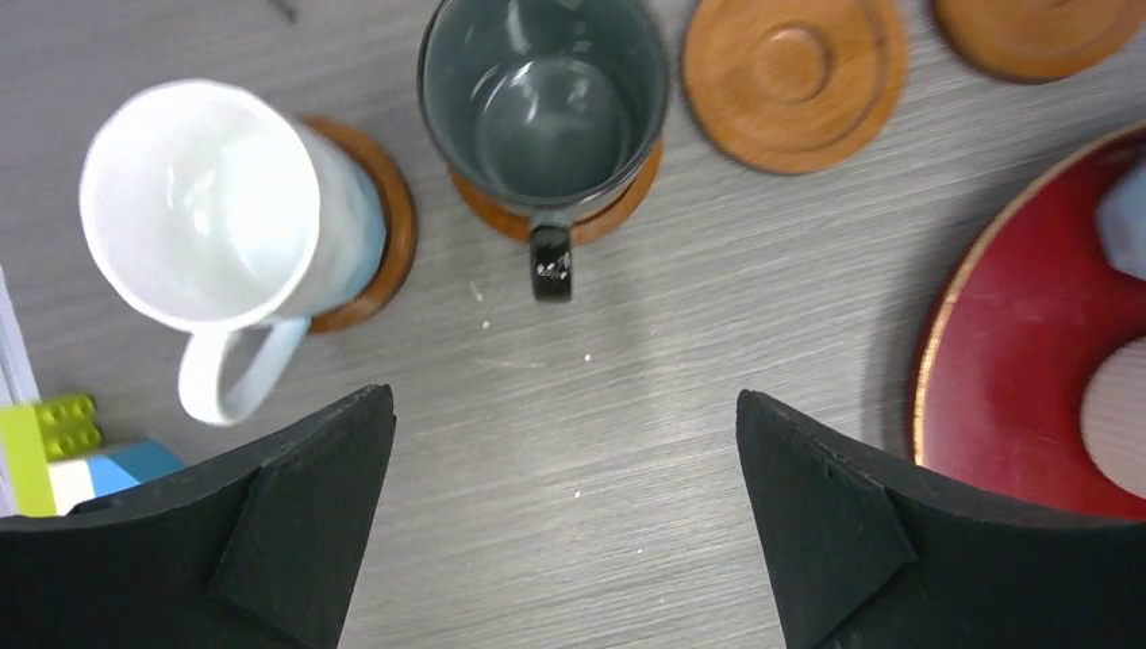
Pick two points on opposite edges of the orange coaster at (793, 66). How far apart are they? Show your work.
Physical span ≈ 10.7 cm
Edges: (684, 86), (902, 86)
Span in the image = 902 - 684 = 218 px
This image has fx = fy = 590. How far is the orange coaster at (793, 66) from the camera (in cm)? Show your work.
Depth = focal length × physical span / span in the image = 590 × 10.7 / 218 = 29.0 cm
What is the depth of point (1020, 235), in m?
0.29
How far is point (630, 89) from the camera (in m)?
0.26
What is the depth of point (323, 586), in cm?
10.8
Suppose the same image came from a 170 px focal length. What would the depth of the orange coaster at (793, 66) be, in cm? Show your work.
Depth = focal length × physical span / span in the image = 170 × 10.7 / 218 = 8.3 cm
